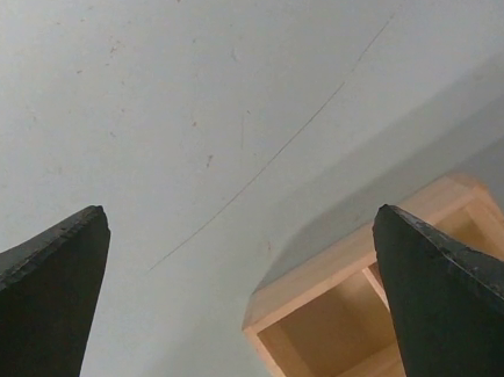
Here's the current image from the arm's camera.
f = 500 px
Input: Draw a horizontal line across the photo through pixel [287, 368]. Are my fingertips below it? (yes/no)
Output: no
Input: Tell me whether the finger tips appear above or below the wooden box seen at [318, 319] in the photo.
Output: above
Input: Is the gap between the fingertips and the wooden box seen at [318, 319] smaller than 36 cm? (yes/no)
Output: yes
